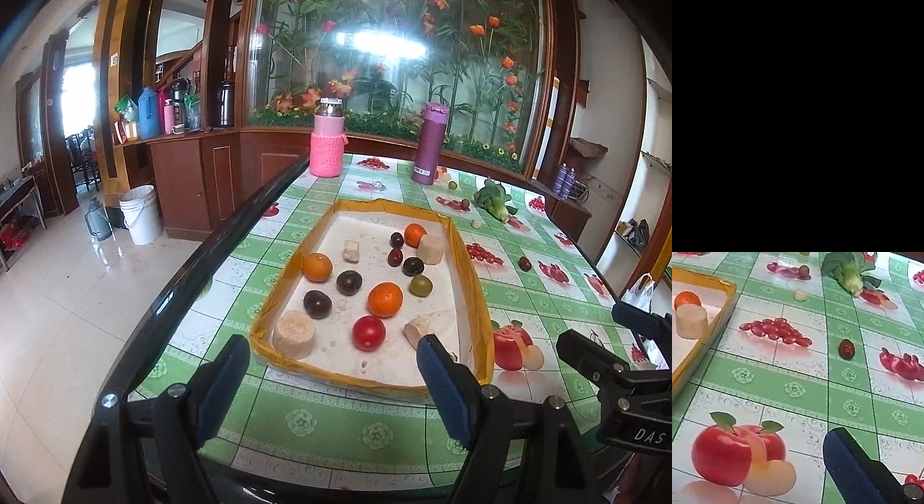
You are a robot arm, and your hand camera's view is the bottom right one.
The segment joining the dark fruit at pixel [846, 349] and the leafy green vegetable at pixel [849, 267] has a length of 23.4 cm.
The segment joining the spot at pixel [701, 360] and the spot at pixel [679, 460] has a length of 11.8 cm.
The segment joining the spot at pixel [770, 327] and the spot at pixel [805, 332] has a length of 4.9 cm.
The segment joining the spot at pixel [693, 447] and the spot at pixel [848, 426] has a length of 15.6 cm.
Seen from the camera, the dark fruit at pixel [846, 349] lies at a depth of 36.8 cm.
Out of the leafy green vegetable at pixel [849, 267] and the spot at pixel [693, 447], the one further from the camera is the leafy green vegetable at pixel [849, 267].
